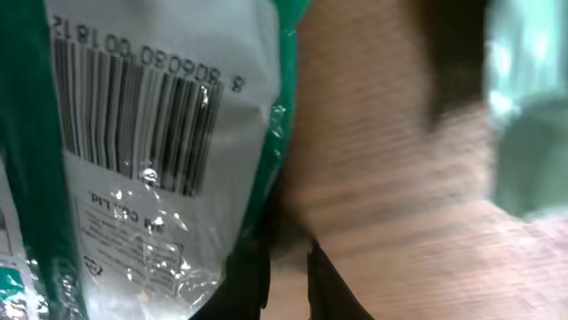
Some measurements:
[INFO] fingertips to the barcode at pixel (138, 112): 2.5in
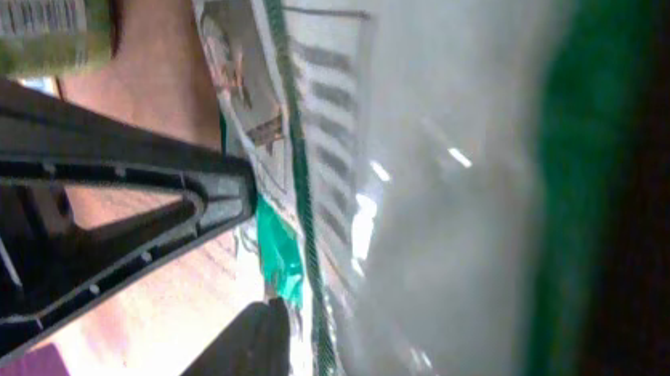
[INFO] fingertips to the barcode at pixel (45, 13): 6.9in
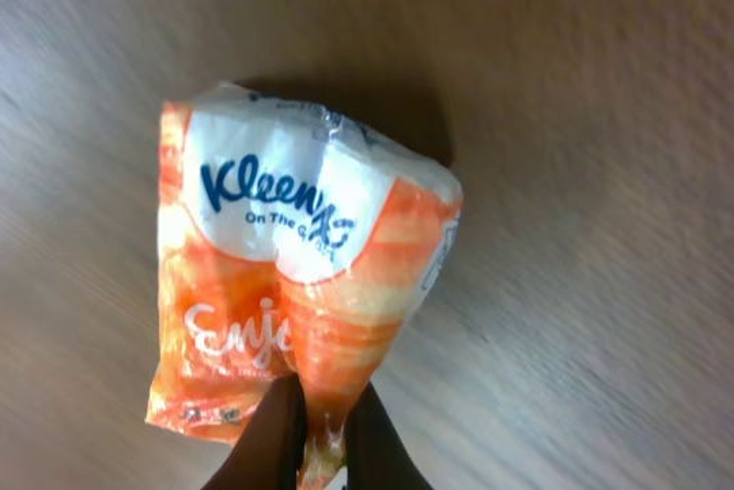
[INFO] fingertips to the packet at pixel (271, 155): 2.2in
